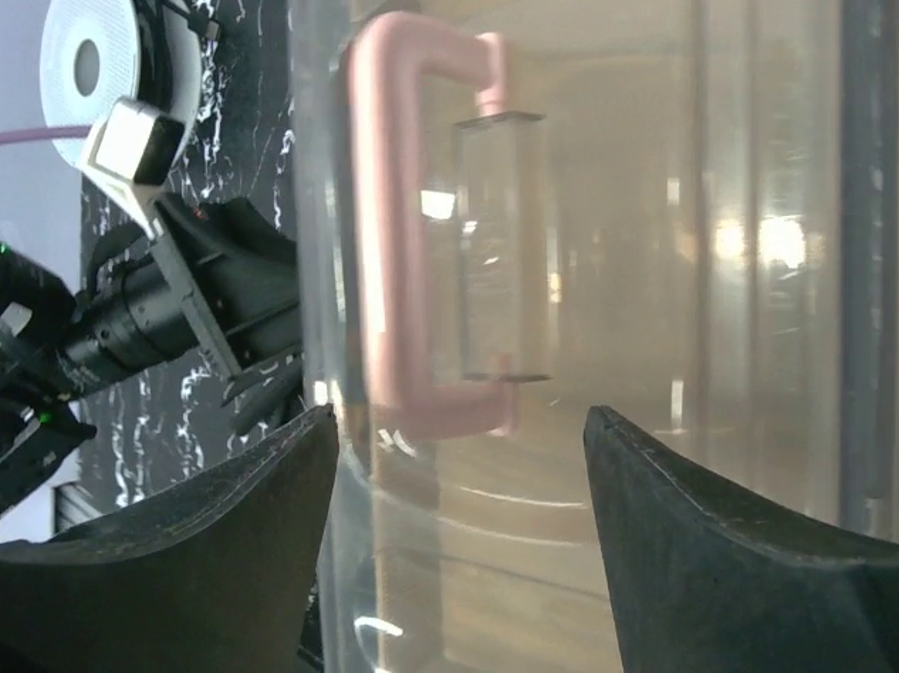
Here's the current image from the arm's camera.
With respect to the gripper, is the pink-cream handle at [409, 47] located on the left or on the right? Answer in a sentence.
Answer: Relative to the gripper, the pink-cream handle at [409, 47] is on the left.
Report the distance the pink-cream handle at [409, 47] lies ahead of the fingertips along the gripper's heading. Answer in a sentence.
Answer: Along the tool axis, the pink-cream handle at [409, 47] sits beyond the tool tip by 72 millimeters.
